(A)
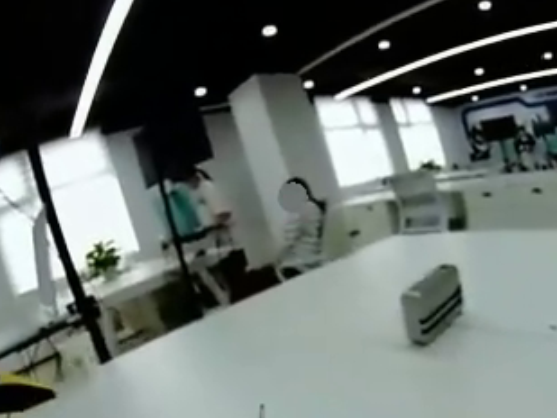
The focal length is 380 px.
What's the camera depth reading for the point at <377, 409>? 0.311 metres
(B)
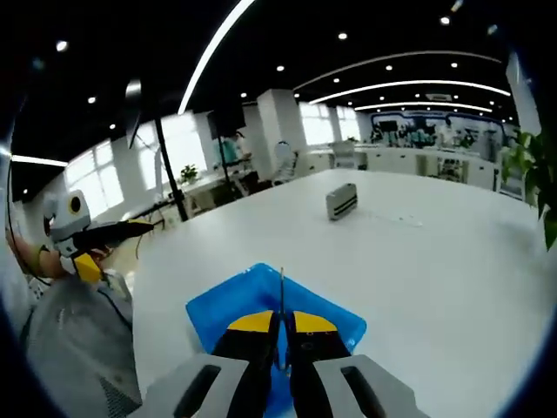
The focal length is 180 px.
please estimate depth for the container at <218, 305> 0.213 metres
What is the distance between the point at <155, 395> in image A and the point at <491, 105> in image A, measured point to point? 6.245 metres
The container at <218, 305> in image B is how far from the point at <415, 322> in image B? 0.247 metres
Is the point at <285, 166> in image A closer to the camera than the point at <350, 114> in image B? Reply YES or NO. YES
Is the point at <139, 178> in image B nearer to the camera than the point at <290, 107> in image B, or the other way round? the point at <139, 178> in image B
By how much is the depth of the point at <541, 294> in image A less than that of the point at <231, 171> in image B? 1.831 metres
